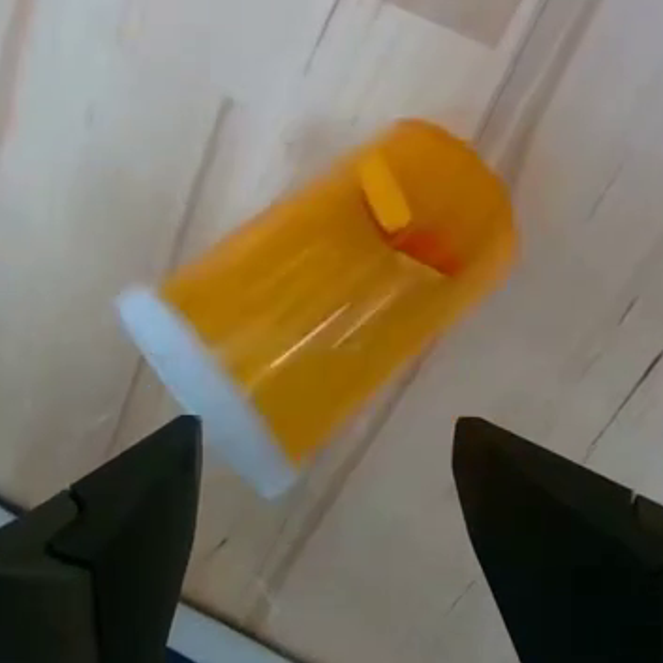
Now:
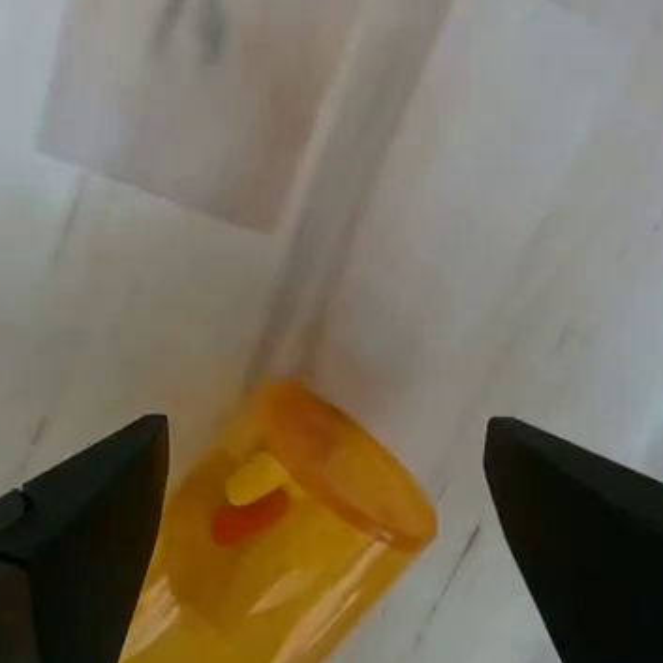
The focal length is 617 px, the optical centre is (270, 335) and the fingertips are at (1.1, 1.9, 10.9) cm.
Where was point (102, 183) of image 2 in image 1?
[371, 2]
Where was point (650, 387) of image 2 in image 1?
out of view
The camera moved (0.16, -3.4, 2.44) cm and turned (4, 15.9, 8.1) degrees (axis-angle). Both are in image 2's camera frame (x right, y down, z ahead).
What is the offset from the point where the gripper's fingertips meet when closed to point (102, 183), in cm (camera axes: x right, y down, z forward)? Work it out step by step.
In image 1: (371, 2)
Lens distortion: small
Without the rotation = (371, 2) rotated by (-4, -15.9, -8.1) degrees = (155, 56)
Disparity in y = 56 - 183 = -127 px
Pixels from centre = 56 - 335 = -279 px
Depth = (focal length * move down - pixels from centre * move ahead) / disparity = (617 * (-3.4) - (-279) * 2.44) / (-127) = (-2097.8 - (-680.76)) / (-127) = -1417.04 / (-127) = 11.2 cm
Right of the camera = (x - centre x) * depth / focal length = (102 - 270) * 11.2 / 617 = -3.0 cm
Down from the camera = (y - centre y) * depth / focal length = (183 - 335) * 11.2 / 617 = -2.8 cm
From the fingertips = (right, down, depth) - fingertips = (-3.0, -2.8, 11.2) - (1.1, 1.9, 10.9) = (-4.1, -4.7, 0.3) cm
Would the fingertips close on that exact spot? no
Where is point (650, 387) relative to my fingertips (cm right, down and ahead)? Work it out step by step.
In image 1: out of view, so can't triangulate
Depth by eye ≈ 11.8 cm
Right of the camera = (x - centre x) * depth / focal length = (650 - 270) * 11.8 / 617 = 7.3 cm
Down from the camera = (y - centre y) * depth / focal length = (387 - 335) * 11.8 / 617 = 1.0 cm
From the fingertips = (right, down, depth) - fingertips = (7.3, 1.0, 11.8) - (1.1, 1.9, 10.9) = (6.2, -0.9, 0.9) cm
Would the fingertips close on that exact spot? no
